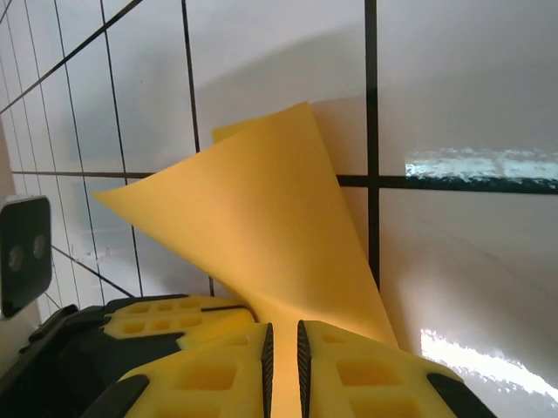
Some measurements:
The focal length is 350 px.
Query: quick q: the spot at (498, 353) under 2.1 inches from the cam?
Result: Nope.
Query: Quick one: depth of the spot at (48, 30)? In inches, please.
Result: In camera coordinates, the spot at (48, 30) has a depth of 12.5 inches.
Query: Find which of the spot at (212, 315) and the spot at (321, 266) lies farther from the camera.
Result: Between the spot at (212, 315) and the spot at (321, 266), the object deeper in the scene is the spot at (212, 315).
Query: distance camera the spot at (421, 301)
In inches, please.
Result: The photo places the spot at (421, 301) at a depth of 4.1 inches.
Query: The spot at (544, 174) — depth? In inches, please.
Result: The range from the camera to the spot at (544, 174) is 3.1 inches.
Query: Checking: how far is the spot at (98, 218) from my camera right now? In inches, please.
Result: The camera's distance to the spot at (98, 218) comes out to 12.1 inches.
